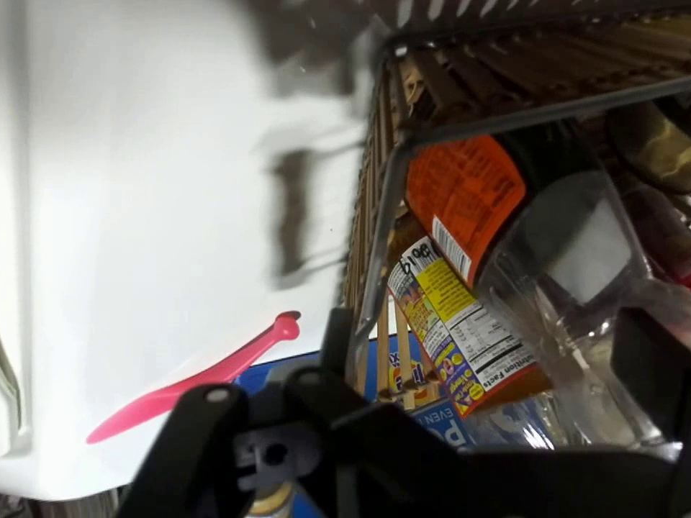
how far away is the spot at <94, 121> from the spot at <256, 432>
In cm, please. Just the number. 16.1
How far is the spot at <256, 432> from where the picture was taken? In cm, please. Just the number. 11.1
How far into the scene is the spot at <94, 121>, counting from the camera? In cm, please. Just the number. 21.8
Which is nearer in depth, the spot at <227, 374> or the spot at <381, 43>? spot at <381, 43>
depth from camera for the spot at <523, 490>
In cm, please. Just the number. 7.8
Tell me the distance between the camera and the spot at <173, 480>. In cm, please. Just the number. 8.8
